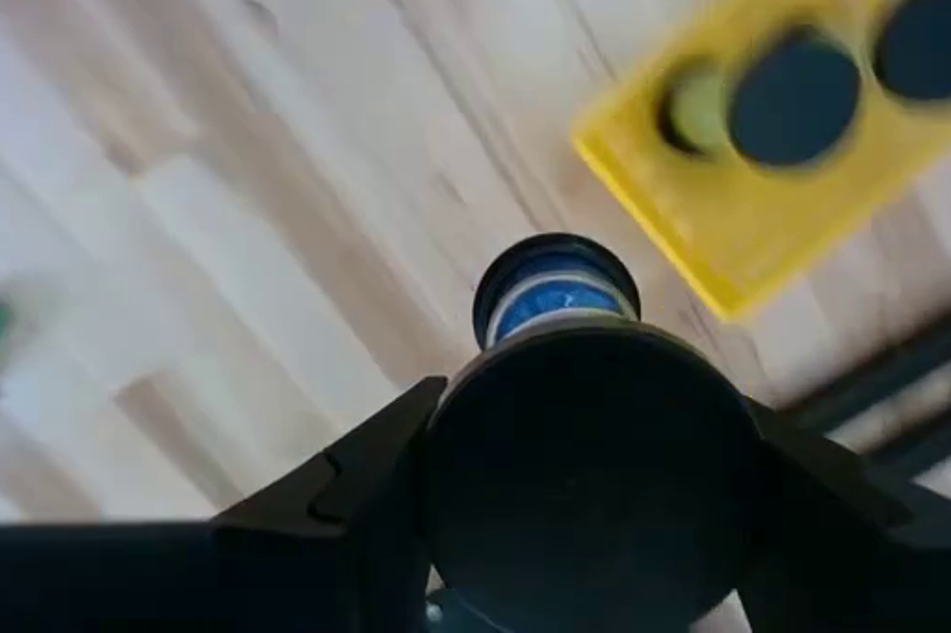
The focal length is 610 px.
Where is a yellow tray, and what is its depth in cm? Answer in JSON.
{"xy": [743, 221], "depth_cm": 31.4}
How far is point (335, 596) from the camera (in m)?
0.056
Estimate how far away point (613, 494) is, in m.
0.079
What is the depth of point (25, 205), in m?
0.296
